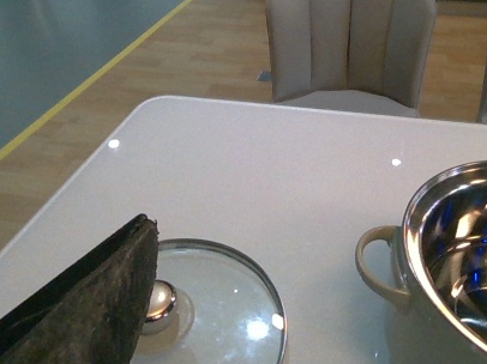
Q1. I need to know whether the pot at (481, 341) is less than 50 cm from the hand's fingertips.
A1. Yes.

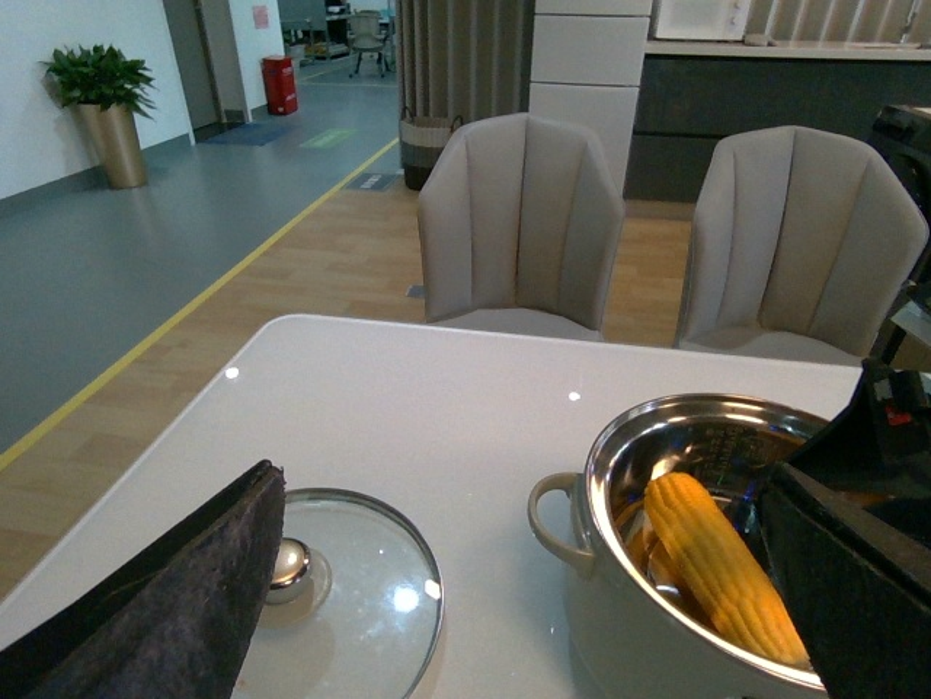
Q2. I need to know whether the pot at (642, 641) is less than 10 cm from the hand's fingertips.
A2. No.

